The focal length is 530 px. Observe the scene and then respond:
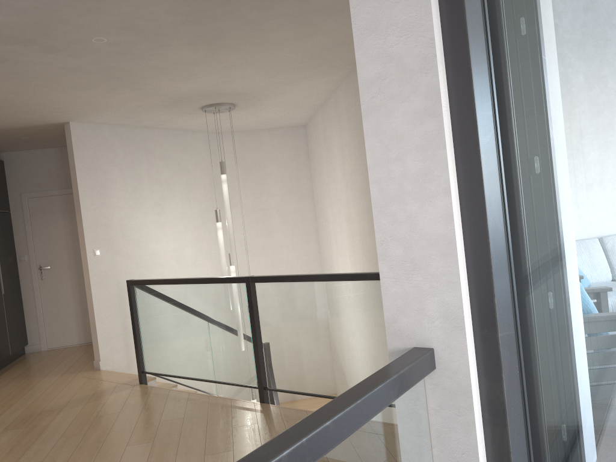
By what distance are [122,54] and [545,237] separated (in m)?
3.38

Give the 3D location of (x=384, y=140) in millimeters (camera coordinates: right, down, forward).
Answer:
(180, -213, 1253)

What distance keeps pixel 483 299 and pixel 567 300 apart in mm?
196

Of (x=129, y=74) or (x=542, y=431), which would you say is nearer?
(x=542, y=431)

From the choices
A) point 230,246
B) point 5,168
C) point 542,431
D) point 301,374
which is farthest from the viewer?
point 5,168

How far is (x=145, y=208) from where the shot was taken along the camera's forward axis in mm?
6414

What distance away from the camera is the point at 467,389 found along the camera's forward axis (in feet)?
3.91

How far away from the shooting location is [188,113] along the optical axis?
6.01 m

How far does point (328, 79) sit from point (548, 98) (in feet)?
13.6

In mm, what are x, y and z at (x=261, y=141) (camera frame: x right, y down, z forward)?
(-658, -1277, 7628)

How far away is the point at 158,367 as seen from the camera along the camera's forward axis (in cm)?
494

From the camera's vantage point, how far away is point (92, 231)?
5837 mm

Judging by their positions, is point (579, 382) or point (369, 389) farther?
point (579, 382)

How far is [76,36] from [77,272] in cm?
463

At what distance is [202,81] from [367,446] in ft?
13.8

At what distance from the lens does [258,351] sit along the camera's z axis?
415cm

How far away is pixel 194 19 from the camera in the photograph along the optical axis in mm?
3276

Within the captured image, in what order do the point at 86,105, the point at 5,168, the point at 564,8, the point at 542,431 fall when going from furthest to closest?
the point at 5,168, the point at 86,105, the point at 542,431, the point at 564,8

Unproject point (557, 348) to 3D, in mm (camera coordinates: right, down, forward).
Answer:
(577, 272, 1234)

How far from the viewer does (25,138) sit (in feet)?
20.7

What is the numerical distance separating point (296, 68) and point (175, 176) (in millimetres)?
2800

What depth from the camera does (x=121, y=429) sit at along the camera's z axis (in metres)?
3.96
